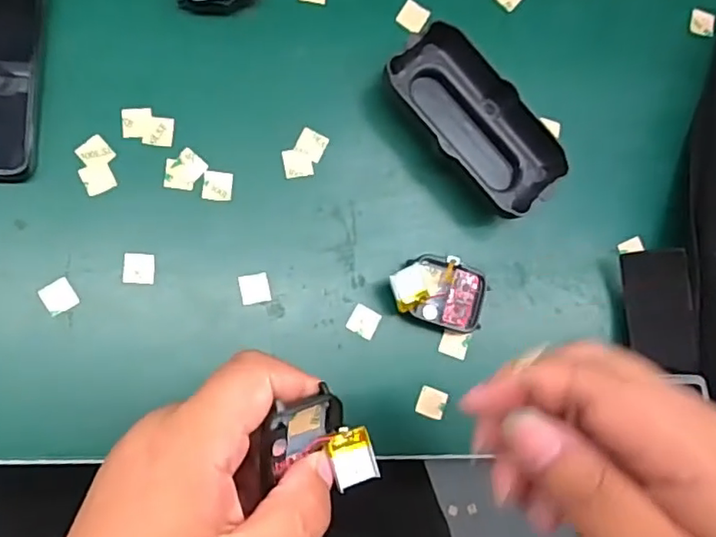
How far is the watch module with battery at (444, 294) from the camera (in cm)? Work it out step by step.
Endpoints: (389, 284), (486, 284)
Actual size ≈ 5.4 cm
Size in the image = 486 − 389 = 97 px
Focal length ≈ 590 px
Depth = focal length × actual size / size in the image = 590 × 5.4 / 97 = 32.8 cm
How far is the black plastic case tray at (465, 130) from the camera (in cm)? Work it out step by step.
Endpoints: (408, 47), (545, 190)
Actual size ≈ 11.2 cm
Size in the image = √((545 − 408)² + (190 − 47)²) = 198 px
Depth = focal length × actual size / size in the image = 590 × 11.2 / 198 = 33.4 cm
